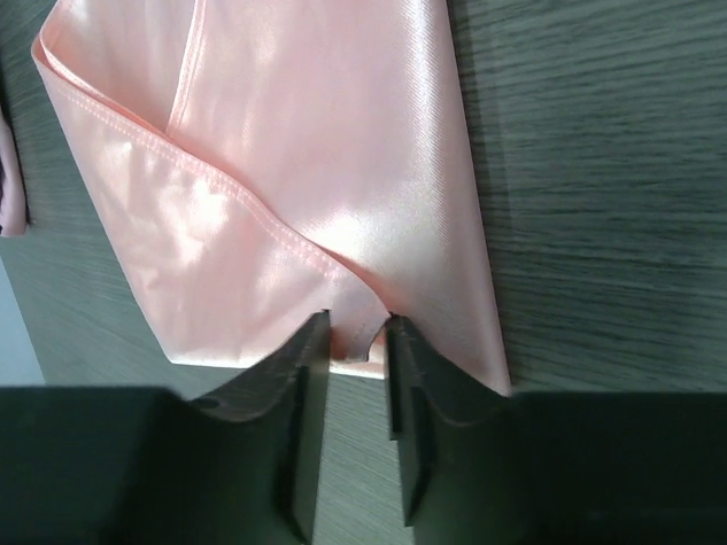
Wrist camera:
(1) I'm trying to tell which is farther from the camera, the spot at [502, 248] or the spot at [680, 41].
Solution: The spot at [502, 248]
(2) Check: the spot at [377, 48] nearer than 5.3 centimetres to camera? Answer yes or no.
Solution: No
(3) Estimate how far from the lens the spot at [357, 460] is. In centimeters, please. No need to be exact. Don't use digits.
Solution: Twenty centimetres
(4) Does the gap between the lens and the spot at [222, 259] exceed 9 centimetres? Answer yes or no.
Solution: Yes
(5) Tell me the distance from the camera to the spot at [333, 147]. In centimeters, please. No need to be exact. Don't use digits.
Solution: Fifteen centimetres
